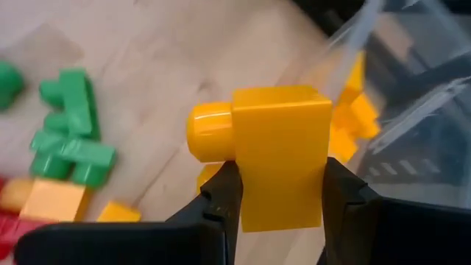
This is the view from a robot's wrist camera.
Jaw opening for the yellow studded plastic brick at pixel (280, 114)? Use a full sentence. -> Width-wise, the yellow studded plastic brick at pixel (280, 114) comes in at 3.6 centimetres.
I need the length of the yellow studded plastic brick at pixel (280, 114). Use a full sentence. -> The longest measurement of the yellow studded plastic brick at pixel (280, 114) is around 6.2 centimetres.
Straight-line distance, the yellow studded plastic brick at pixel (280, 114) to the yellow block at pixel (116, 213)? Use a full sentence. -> Taking depth into account, the yellow studded plastic brick at pixel (280, 114) and the yellow block at pixel (116, 213) are 19.1 centimetres apart.
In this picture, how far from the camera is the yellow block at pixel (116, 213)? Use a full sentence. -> The camera is separated from the yellow block at pixel (116, 213) by 21.1 centimetres.
